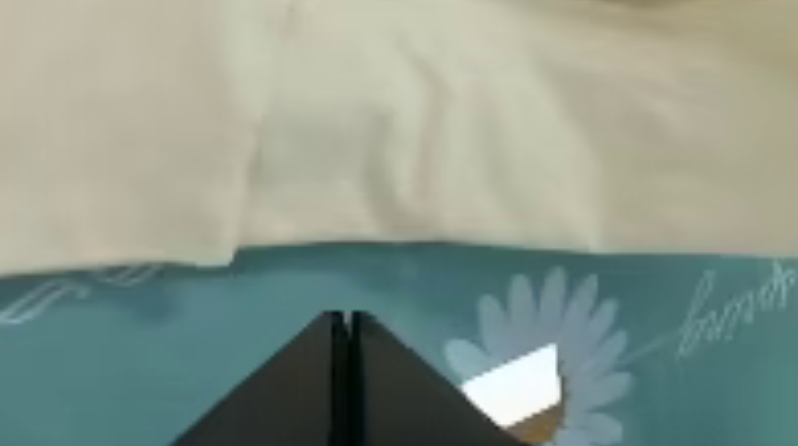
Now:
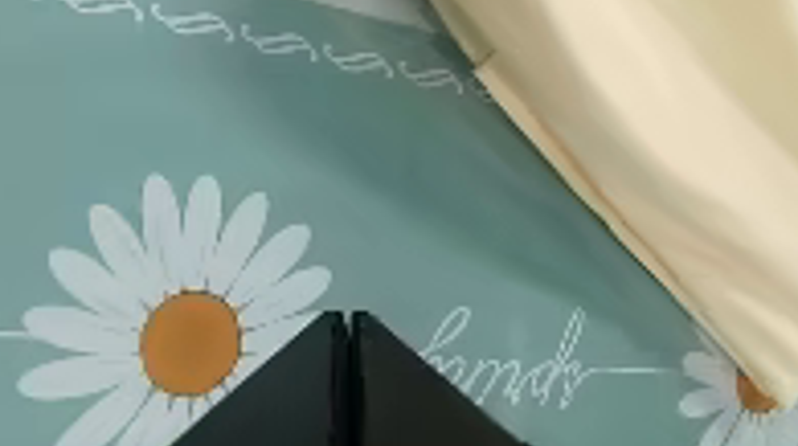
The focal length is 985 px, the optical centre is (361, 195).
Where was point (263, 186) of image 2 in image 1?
out of view
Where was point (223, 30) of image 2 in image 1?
out of view
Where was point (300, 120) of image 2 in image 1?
out of view
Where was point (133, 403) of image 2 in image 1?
out of view
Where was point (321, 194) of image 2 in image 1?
out of view
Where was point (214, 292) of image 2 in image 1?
out of view
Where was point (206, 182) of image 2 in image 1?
out of view
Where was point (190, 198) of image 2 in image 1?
out of view
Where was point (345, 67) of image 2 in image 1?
out of view
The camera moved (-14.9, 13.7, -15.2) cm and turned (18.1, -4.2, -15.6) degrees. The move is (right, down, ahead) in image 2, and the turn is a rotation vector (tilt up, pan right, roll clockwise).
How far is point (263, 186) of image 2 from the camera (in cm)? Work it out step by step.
In image 1: out of view, so can't triangulate
Depth ≈ 36.6 cm
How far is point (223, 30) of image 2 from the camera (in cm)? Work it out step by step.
In image 1: out of view, so can't triangulate
Depth ≈ 35.8 cm
